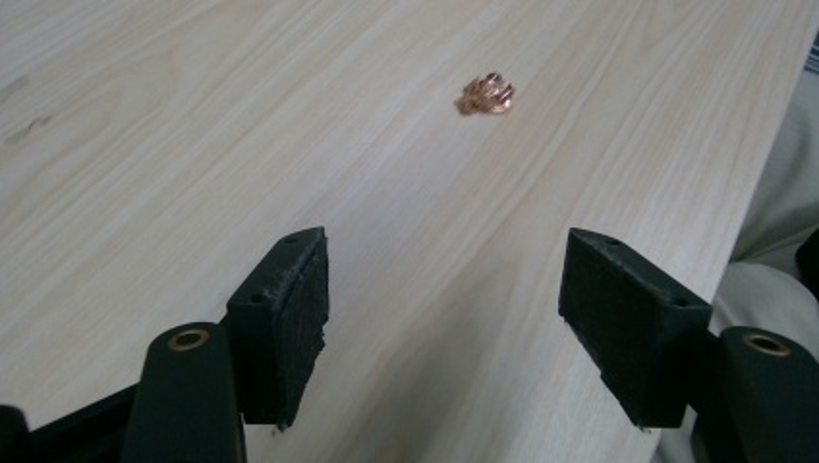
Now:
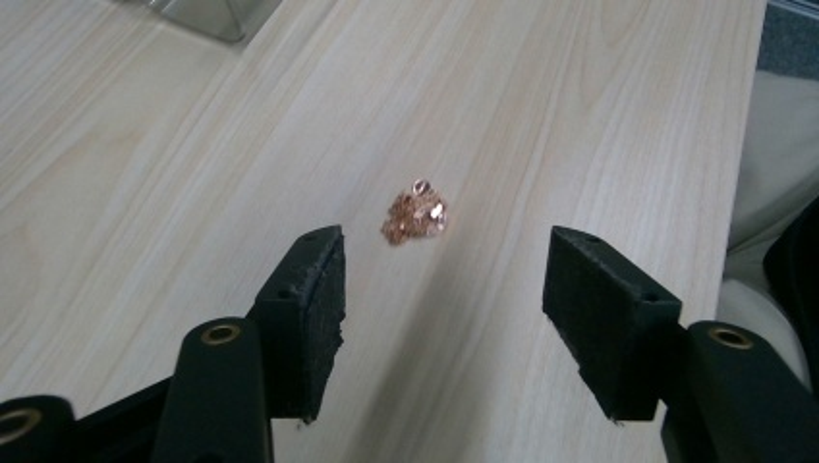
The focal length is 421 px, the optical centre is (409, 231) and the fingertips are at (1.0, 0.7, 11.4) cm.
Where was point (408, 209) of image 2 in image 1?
[480, 90]
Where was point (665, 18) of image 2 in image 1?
out of view
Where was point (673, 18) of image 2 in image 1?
out of view
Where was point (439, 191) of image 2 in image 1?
[509, 82]
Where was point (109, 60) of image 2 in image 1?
out of view
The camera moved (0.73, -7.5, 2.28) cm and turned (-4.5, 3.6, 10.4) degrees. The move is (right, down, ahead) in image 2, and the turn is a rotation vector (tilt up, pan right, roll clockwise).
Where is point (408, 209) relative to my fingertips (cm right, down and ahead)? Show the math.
In image 1: (480, 90)
Lens distortion: small
Without the rotation = (480, 90) rotated by (4.5, -3.6, -10.4) degrees = (425, 45)
Disparity in y = 45 − 209 = -164 px
Pixels from centre = 45 − 231 = -186 px
Depth = (focal length × move down − pixels from centre × move ahead) ÷ disparity = (421 × (-7.5) − (-186) × 2.28) ÷ (-164) = (-3157.5 − (-424.08)) ÷ (-164) = -2733.42 ÷ (-164) = 16.7 cm
Right of the camera = (x − centre x) × depth ÷ focal length = (408 − 409) × 16.7 ÷ 421 = 0.0 cm
Down from the camera = (y − centre y) × depth ÷ focal length = (209 − 231) × 16.7 ÷ 421 = -0.9 cm
From the fingertips = (right, down, depth) − fingertips = (0.0, -0.9, 16.7) − (1.0, 0.7, 11.4) = (-1.0, -1.6, 5.3) cm
Between the fingers? no
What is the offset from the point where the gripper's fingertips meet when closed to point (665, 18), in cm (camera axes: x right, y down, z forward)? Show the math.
In image 1: out of view, so can't triangulate
Estimated depth ≈ 20.9 cm
Right of the camera ≈ 12.9 cm
Down from the camera ≈ -10.8 cm
From the fingertips = (right, down, depth) − fingertips = (12.9, -10.8, 20.9) − (1.0, 0.7, 11.4) = (11.9, -11.5, 9.5) cm
Between the fingers? no
